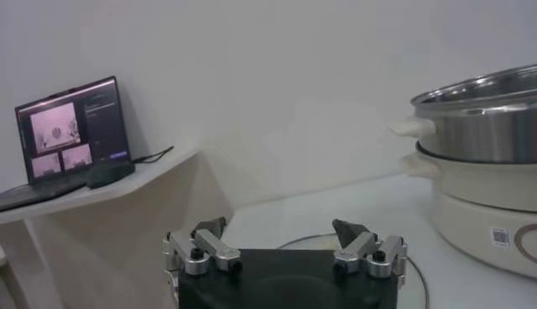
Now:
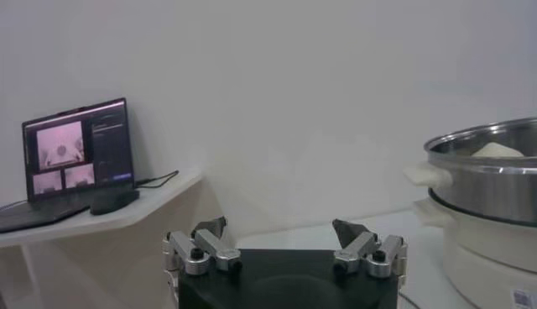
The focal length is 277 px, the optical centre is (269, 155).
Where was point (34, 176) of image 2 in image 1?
[33, 160]
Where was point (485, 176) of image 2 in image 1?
[468, 120]
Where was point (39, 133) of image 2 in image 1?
[32, 117]
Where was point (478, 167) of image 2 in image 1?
[461, 111]
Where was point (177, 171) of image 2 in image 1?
[172, 147]
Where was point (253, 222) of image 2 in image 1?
[251, 193]
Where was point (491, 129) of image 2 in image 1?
[478, 83]
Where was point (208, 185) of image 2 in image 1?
[204, 159]
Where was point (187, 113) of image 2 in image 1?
[178, 88]
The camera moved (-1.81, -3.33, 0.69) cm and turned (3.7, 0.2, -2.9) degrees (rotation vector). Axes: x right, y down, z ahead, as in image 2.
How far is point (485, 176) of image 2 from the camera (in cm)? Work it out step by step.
In image 1: (468, 120)
Lens distortion: small
With the camera's turn undone = (468, 120) rotated by (-3.7, -0.2, 2.9) degrees = (467, 148)
Shift in y = 148 - 176 = -28 px
Pixels from centre = 148 - 155 = -7 px
Depth = (focal length * move down - pixels from centre * move ahead) / shift = (277 * (-3.33) - (-7) * 0.69) / (-28) = (-922.41 - (-4.83)) / (-28) = -917.58 / (-28) = 32.8 cm
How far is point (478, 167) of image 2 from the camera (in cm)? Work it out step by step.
In image 1: (461, 111)
Lens distortion: small
With the camera's turn undone = (461, 111) rotated by (-3.7, -0.2, 2.9) degrees = (460, 139)
Shift in y = 139 - 167 = -28 px
Pixels from centre = 139 - 155 = -16 px
Depth = (focal length * move down - pixels from centre * move ahead) / shift = (277 * (-3.33) - (-16) * 0.69) / (-28) = (-922.41 - (-11.04)) / (-28) = -911.37 / (-28) = 32.5 cm
